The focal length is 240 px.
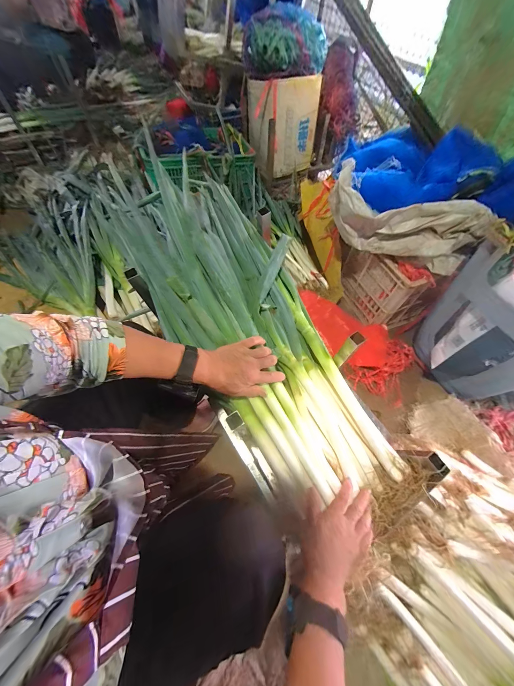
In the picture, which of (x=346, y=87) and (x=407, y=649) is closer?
(x=407, y=649)

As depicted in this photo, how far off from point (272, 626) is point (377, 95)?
195.0cm

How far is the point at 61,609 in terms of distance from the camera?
179 millimetres

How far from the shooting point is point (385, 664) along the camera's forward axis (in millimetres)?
505

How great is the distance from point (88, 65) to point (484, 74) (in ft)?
7.99

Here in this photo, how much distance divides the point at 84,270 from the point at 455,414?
57.60 inches

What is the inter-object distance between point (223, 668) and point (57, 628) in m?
0.63

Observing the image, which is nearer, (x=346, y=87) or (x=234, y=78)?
(x=346, y=87)

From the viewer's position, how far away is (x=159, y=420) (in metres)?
0.62

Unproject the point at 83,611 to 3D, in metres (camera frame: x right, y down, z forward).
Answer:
(-0.137, 0.212, 0.190)

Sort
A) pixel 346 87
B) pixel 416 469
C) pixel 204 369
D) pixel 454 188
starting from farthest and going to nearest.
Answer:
pixel 346 87 > pixel 454 188 > pixel 416 469 > pixel 204 369

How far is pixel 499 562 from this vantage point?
1.623 ft

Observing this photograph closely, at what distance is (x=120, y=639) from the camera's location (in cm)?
20.2

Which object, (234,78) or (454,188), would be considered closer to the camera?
(454,188)

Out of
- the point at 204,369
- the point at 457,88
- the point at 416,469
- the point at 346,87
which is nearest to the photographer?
the point at 204,369

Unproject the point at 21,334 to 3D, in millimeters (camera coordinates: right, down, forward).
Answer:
(-254, -9, 260)

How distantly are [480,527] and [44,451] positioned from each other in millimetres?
824

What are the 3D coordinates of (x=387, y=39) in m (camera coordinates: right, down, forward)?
(0.547, -1.266, 1.008)

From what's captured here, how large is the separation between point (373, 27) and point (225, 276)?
144.8 centimetres

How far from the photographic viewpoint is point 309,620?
0.960ft

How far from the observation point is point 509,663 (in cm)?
43.9

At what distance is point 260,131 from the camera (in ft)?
3.74

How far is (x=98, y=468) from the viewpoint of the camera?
0.907ft
